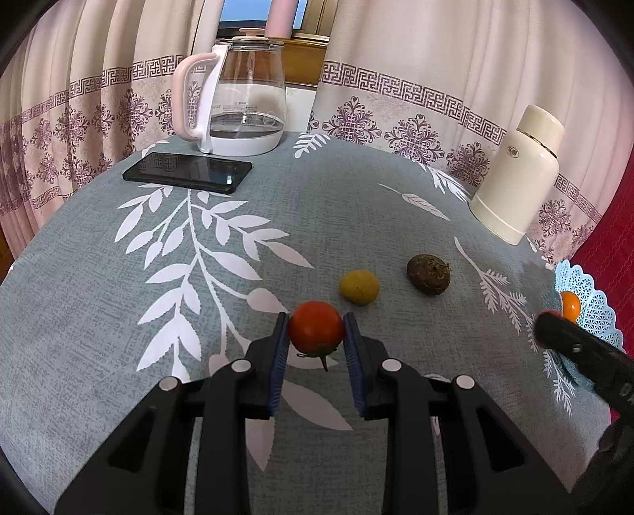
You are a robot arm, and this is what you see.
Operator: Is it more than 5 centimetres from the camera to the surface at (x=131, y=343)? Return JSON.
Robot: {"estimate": true}
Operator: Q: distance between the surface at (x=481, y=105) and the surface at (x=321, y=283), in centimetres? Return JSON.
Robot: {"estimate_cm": 61.3}
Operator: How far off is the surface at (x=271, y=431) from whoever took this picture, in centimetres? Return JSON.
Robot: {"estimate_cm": 10.0}
